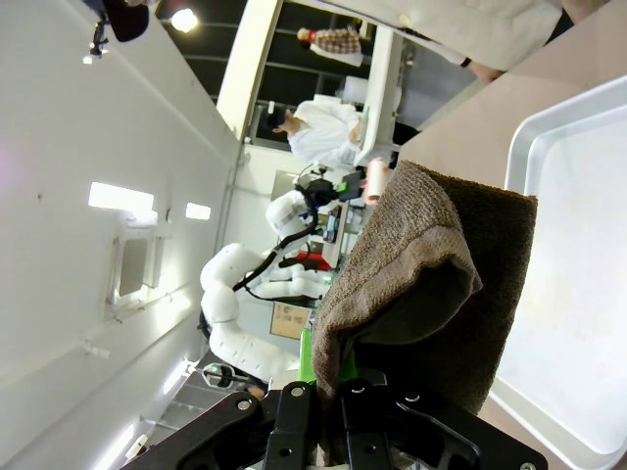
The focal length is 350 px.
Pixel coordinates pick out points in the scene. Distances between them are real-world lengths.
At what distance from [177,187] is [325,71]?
404.7 centimetres

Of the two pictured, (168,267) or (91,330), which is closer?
(91,330)

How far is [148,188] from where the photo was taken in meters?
3.11

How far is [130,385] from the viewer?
309.7 cm

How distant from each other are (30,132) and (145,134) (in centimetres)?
144.1

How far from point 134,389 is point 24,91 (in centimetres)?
301.1

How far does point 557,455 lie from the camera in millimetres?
239

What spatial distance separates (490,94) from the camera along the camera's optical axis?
1.835ft

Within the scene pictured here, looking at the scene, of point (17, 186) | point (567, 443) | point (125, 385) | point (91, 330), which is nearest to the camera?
point (567, 443)

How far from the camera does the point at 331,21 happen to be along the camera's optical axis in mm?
6230

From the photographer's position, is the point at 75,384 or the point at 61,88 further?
the point at 75,384

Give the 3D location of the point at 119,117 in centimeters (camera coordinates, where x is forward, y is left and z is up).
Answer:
(233.4, 147.9, 94.5)

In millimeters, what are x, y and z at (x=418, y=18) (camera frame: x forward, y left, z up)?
(545, -192, 409)

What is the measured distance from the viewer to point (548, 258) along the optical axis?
0.36 meters

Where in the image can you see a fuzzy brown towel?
(421, 284)

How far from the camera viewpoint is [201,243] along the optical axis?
5047 mm

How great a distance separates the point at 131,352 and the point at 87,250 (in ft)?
4.59

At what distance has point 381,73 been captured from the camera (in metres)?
1.95
